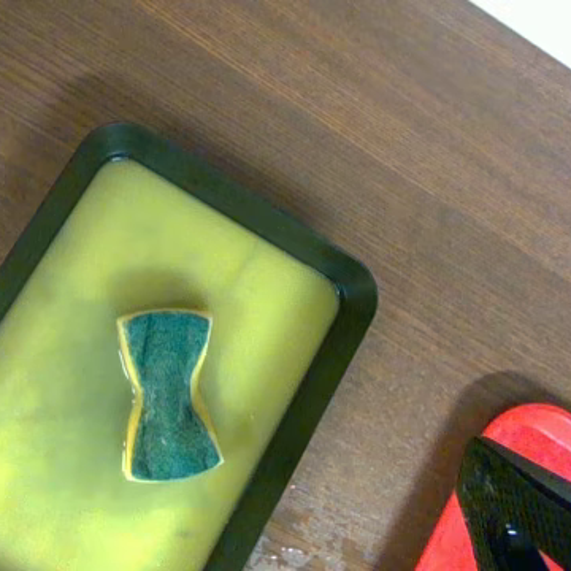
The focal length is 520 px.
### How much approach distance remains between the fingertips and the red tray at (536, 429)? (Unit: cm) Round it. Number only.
19

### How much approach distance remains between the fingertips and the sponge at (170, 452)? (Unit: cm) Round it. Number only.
14

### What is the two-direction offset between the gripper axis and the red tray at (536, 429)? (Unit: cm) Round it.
right by 22 and down by 16

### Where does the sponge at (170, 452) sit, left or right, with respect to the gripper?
left

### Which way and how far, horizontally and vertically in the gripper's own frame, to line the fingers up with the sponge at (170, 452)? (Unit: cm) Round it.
left by 2 and down by 13

